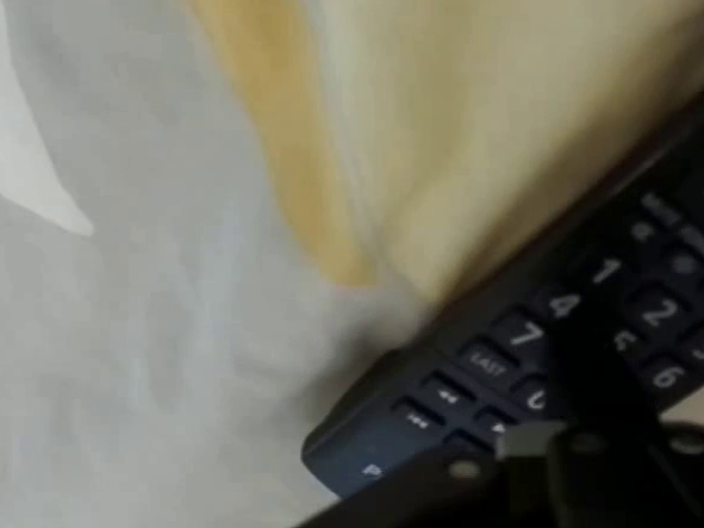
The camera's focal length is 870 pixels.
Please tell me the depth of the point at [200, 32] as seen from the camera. 18.2 centimeters.
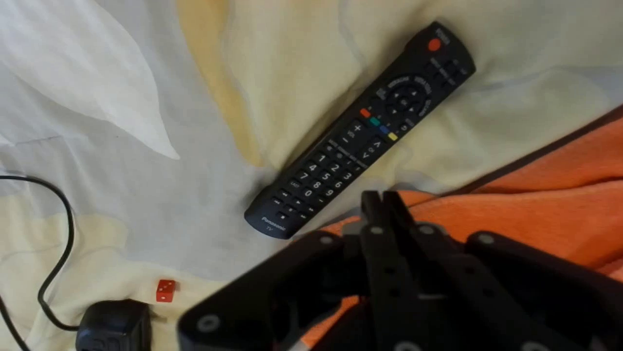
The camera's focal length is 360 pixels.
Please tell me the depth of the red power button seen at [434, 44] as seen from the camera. 23.4 centimeters.
